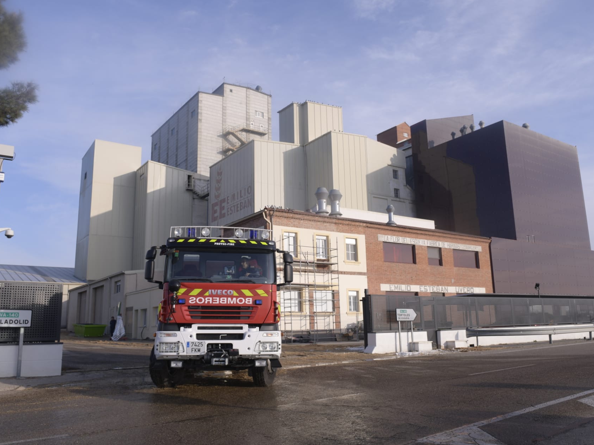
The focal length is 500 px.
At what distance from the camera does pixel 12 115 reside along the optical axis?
44.4 ft

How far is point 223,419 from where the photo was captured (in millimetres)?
7161

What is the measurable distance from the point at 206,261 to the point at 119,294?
30.3 metres

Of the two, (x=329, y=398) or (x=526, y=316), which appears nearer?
(x=329, y=398)

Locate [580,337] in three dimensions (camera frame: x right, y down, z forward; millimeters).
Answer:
(16392, 6625, 28600)

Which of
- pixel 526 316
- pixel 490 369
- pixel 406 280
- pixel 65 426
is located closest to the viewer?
pixel 65 426

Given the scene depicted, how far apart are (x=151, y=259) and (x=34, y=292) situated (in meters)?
5.17

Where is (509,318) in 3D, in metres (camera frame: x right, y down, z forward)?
(10.80, 4.87, 25.17)

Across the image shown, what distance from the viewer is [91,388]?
10906 millimetres

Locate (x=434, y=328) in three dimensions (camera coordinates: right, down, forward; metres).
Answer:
(6.04, 4.64, 21.78)

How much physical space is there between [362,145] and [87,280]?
28.8 m

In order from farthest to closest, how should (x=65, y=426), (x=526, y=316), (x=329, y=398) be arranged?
(x=526, y=316) > (x=329, y=398) > (x=65, y=426)

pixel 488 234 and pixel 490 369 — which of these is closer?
pixel 490 369

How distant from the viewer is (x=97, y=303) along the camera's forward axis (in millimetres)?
42964

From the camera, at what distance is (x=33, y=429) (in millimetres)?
6709

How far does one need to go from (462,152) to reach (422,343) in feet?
100

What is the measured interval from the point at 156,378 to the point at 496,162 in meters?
40.2

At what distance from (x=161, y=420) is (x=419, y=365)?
9.68m

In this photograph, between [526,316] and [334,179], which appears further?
[334,179]

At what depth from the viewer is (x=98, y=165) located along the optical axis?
50.2 metres

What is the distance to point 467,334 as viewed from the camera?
22.9m

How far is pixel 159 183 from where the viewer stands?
49.2m

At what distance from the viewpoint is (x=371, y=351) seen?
64.0 ft
